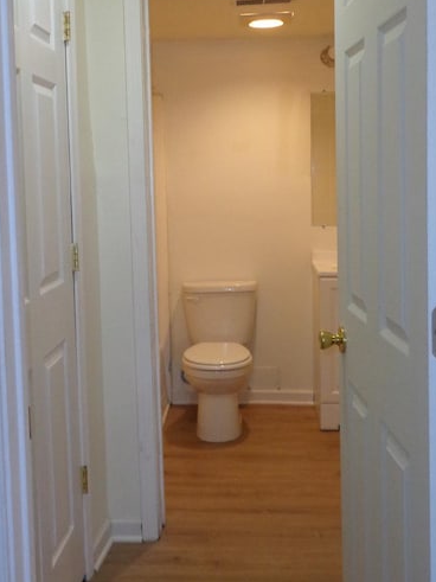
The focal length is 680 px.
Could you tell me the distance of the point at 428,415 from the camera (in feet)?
3.64

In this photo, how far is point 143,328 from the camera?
2586mm

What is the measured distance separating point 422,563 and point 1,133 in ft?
3.22

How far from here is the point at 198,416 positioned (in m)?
3.87

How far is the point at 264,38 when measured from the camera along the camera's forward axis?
400 centimetres

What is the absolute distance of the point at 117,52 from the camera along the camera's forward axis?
8.00ft

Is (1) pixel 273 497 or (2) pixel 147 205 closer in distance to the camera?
(2) pixel 147 205

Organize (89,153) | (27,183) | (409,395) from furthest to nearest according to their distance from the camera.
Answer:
(89,153), (27,183), (409,395)

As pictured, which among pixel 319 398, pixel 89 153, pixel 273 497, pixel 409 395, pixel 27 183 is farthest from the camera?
pixel 319 398

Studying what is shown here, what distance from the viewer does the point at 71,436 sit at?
2256 millimetres

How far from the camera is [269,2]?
322 centimetres

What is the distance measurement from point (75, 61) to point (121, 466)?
5.01ft

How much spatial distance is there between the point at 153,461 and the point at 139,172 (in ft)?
3.65

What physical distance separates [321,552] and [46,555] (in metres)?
1.09

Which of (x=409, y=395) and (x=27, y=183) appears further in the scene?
(x=27, y=183)

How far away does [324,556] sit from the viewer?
258cm

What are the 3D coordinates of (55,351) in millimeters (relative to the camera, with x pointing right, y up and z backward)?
(-499, -182, -2084)

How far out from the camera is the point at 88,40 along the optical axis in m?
2.42

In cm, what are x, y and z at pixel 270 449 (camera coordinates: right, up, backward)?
(27, -81, -360)

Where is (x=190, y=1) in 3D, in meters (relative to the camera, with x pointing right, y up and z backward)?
(-0.13, 1.40, -3.17)

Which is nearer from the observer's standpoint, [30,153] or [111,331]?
[30,153]

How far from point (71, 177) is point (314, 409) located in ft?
8.17

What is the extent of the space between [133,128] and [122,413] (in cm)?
108
